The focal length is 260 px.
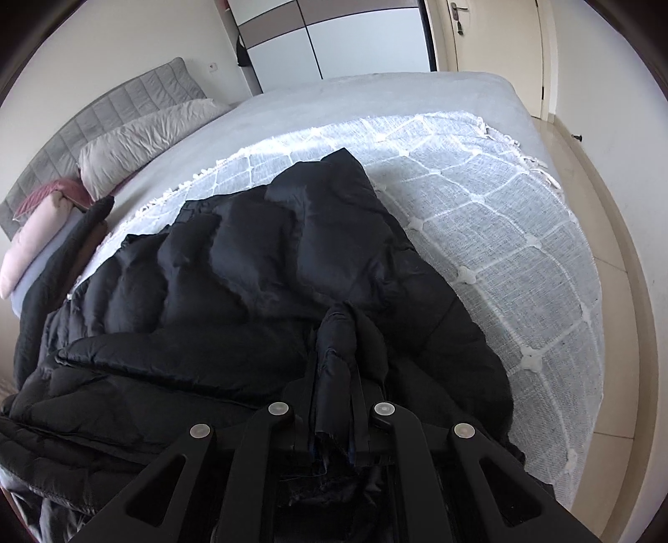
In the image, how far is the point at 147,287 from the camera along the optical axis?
184 millimetres

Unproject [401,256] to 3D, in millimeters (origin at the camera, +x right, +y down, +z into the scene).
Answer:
(36, -21, 139)

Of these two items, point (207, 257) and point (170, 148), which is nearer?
point (207, 257)

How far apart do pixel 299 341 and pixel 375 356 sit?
0.052 metres

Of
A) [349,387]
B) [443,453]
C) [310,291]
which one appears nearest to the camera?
[443,453]

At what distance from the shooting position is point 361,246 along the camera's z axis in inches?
5.73

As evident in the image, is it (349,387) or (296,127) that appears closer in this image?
(349,387)

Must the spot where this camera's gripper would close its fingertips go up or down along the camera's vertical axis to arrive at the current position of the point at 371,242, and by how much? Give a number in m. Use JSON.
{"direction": "up", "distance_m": 0.066}

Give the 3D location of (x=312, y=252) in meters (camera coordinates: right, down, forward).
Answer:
(-0.014, -0.025, 0.152)

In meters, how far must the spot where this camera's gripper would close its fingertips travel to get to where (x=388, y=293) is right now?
0.045

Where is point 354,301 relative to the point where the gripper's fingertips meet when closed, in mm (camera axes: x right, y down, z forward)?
(8, -33, 5)

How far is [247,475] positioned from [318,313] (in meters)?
0.101

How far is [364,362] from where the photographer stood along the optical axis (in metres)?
0.101

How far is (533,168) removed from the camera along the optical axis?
0.679ft

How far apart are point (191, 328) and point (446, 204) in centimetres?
22.9

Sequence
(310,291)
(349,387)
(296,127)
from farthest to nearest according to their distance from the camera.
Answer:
(296,127)
(310,291)
(349,387)

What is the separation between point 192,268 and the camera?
0.180 metres

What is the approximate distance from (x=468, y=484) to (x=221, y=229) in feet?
0.700

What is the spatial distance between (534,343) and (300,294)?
0.475 feet

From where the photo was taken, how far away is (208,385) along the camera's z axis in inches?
5.10

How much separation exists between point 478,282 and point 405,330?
74mm

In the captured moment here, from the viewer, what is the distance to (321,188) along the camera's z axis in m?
0.178

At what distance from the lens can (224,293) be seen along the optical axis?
0.165 metres

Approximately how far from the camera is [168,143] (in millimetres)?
962

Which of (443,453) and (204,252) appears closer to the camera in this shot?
(443,453)

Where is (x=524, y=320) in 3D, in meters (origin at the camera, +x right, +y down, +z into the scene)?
(0.116, 0.016, 0.128)

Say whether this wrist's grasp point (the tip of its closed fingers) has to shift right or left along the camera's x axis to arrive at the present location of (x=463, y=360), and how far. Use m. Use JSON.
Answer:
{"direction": "right", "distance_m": 0.061}
